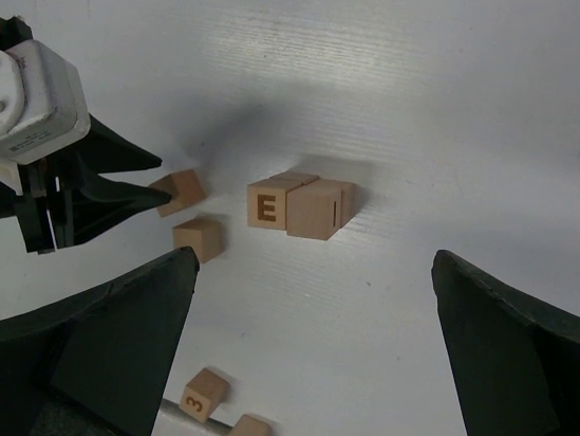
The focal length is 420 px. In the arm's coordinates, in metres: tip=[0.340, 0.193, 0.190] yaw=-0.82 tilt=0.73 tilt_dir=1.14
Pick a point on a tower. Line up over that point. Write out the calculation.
Tower: at (298, 206)
Going straight down, the gripper lands at: (400, 184)
Gap right in the picture ≈ -0.058 m
Gap up in the picture ≈ -0.009 m
Picture right, in the arm's axes = (cos(yaw), sin(yaw)) = (cos(-0.82), sin(-0.82)) = (0.682, -0.731)
Picture up, in the arm's axes = (-sin(yaw), cos(yaw)) = (0.731, 0.682)
Move = gap right * picture right + gap up * picture up = -0.058 * (0.682, -0.731) + (-0.009) * (0.731, 0.682) = (-0.046, 0.036) m
Target = tip + move = (0.340, 0.193) + (-0.046, 0.036) = (0.294, 0.229) m
Distance to move = sqrt((-0.046)^2 + 0.036^2) = 0.058 m
Lined up before the move (within 0.02 m)? 0.058 >= 0.02, so no
